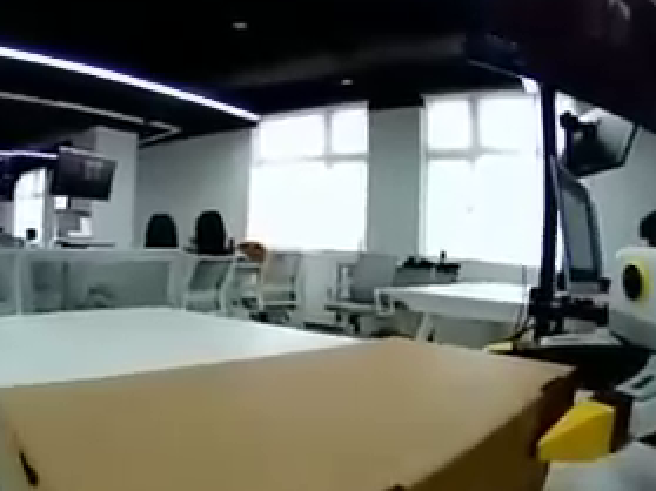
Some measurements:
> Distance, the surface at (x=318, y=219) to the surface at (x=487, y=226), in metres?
1.88
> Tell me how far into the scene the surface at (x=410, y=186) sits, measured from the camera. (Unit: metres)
5.03
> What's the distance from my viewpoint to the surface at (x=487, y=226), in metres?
4.67
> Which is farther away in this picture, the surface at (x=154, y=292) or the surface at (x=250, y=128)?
surface at (x=250, y=128)
